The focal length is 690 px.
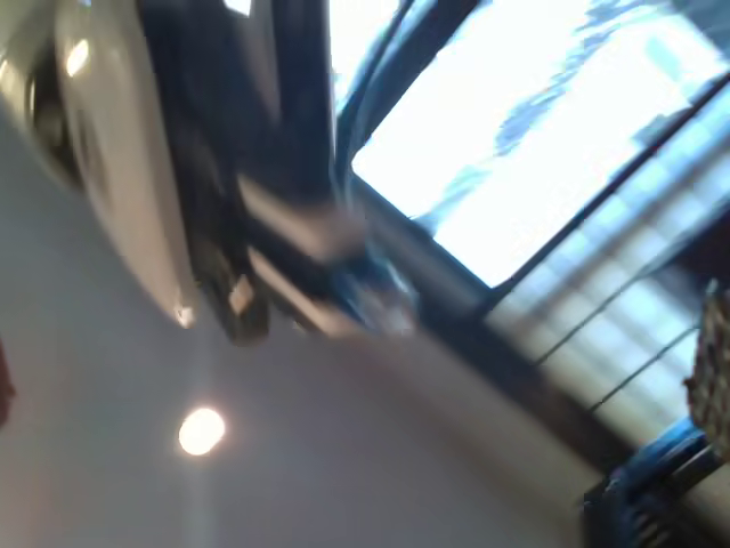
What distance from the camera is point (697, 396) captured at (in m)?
0.138

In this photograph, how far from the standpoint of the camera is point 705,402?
0.433ft

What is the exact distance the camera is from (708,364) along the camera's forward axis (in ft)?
0.421
